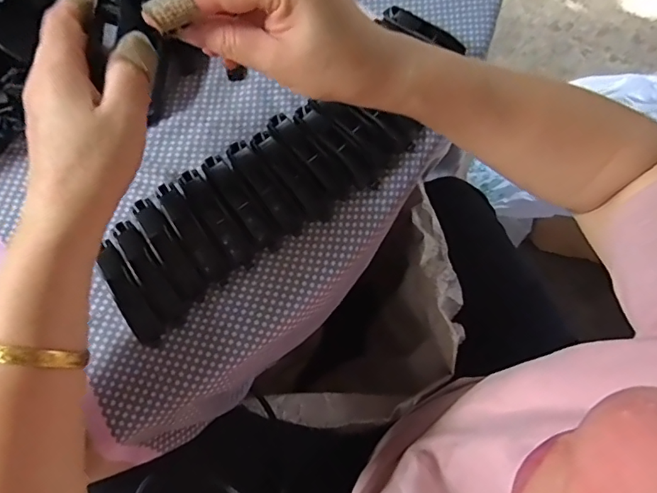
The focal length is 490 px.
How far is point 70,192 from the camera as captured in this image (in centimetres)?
22.6

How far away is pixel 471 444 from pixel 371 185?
7.49 inches

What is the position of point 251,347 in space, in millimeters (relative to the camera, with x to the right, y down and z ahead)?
(-50, 65, 316)

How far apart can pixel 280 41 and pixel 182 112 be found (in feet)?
0.445

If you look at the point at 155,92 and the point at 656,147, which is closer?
the point at 656,147

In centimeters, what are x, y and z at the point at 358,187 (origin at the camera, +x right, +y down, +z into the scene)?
(2.1, -4.2, 34.6)

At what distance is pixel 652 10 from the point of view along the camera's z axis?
4.836 ft

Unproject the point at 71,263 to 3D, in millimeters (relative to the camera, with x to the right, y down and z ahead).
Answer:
(-126, 8, 236)

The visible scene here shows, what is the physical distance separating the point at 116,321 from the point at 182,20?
186 mm

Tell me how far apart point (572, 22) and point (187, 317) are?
1.511m

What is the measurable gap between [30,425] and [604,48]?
1.595 metres

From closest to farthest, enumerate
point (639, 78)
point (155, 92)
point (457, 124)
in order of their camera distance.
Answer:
1. point (457, 124)
2. point (155, 92)
3. point (639, 78)

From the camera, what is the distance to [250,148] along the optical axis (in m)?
0.336

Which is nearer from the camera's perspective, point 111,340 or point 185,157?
point 111,340

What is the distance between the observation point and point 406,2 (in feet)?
1.289

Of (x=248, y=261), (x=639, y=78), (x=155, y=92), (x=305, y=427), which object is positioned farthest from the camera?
(x=639, y=78)

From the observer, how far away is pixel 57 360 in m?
0.241

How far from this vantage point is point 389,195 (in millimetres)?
348

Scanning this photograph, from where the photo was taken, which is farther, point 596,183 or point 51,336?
point 596,183

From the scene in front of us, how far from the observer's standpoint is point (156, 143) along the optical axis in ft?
1.132

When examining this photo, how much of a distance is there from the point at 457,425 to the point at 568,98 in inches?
9.33

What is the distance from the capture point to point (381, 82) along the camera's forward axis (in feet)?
0.848

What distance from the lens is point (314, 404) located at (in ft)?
1.761
